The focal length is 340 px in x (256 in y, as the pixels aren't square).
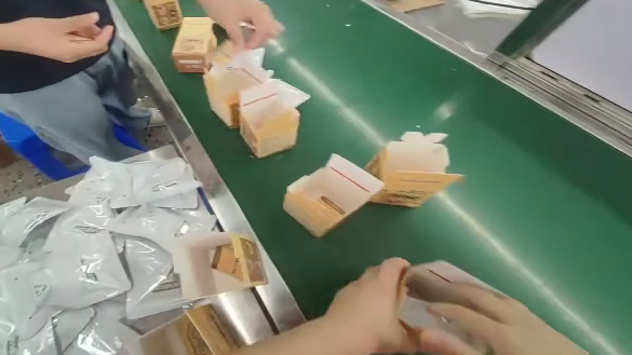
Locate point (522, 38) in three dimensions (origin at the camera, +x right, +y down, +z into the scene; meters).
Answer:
(0.396, -0.359, 0.717)

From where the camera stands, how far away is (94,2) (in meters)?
0.40

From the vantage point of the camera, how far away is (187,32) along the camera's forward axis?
25.16 inches

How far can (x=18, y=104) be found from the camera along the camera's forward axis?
0.53 m

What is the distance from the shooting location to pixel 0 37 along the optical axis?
30.9 cm

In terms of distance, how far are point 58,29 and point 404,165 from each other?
20.37 inches

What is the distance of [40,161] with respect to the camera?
0.94 metres

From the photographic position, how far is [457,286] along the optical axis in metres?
0.42

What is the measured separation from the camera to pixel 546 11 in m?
0.66

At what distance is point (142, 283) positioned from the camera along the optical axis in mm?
473

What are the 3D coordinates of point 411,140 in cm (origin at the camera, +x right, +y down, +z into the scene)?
(12.1, -6.6, 49.1)

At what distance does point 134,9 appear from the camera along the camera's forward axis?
78.7 cm

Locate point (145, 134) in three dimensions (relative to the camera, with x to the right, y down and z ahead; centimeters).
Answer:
(-76.3, -23.5, 144.8)
